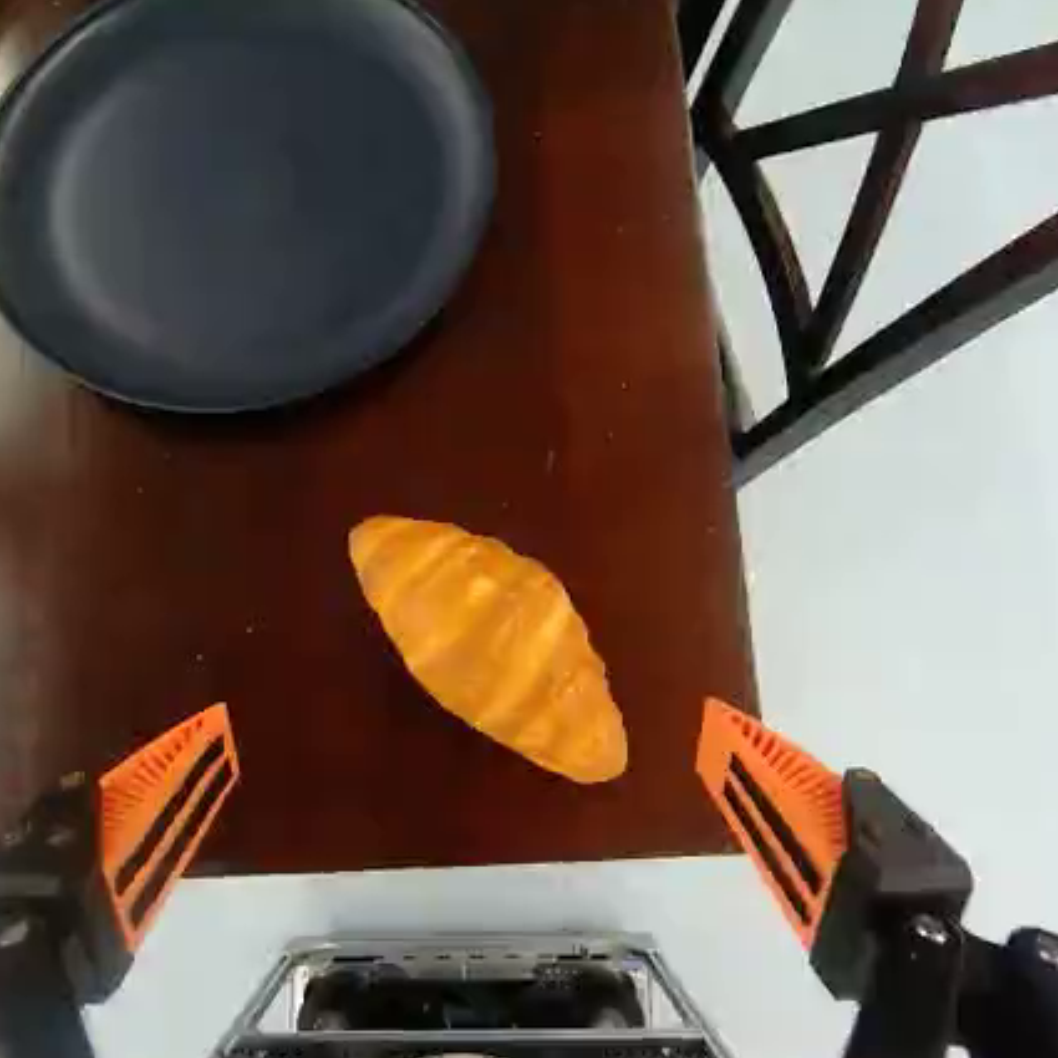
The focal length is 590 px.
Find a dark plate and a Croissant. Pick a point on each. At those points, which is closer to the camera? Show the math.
Dark plate: at (235, 180), depth ≈ 29.6 cm
Croissant: at (484, 623), depth ≈ 22.0 cm
Depths: 22.0 < 29.6
Closer: Croissant
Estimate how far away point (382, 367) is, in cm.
28.5
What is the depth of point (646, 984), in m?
0.88
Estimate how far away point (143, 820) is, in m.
0.13
